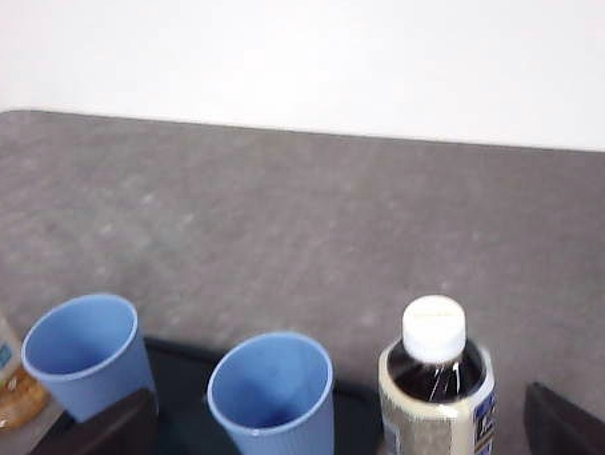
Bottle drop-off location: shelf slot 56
Input: Compare point column 581, row 39 with point column 563, row 336: which one is closer to the camera? Tell me briefly.
Output: Point column 563, row 336, it seems.
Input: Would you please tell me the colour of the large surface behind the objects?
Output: It is grey.
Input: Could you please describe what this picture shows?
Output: Two blue cups, a bottle with a white cap and part of another container stand near a dark tray on a grey surface, with a plain white background behind.
Input: what is distance of the point at column 439, row 430 to the camera
[millimetres] A rough figure will do. Tell me briefly.
Output: Estimated at 292 millimetres.
Input: Tell me if point column 164, row 232 is beyond 400 millimetres from the camera. Answer yes or no.
Output: yes
Input: Less than 60 millimetres between the lens and point column 44, row 451? Answer yes or no.
Output: no
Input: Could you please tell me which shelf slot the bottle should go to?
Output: The bottle should go to shelf slot 56.
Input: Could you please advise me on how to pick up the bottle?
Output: Please grip it gently around its body rather than by the cap, and keep it upright.
